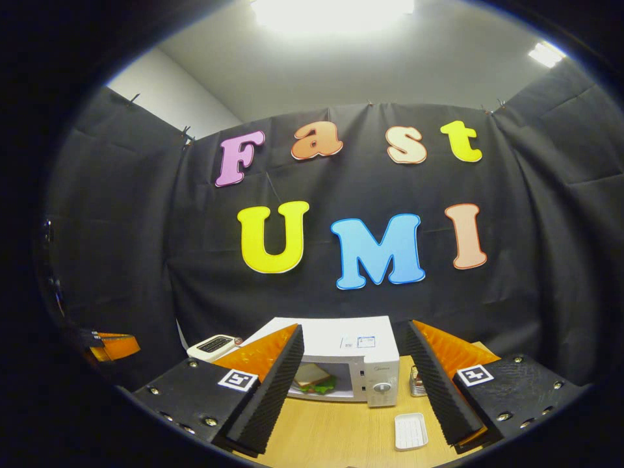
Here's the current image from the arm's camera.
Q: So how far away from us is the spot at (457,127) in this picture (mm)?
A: 717 mm
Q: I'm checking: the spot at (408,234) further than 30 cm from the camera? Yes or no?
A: yes
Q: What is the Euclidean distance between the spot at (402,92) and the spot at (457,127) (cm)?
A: 119.6 cm
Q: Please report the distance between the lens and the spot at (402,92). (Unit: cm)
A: 142.8 cm
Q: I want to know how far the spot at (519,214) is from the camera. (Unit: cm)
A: 57.0 cm
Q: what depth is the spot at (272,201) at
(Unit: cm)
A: 83.6 cm
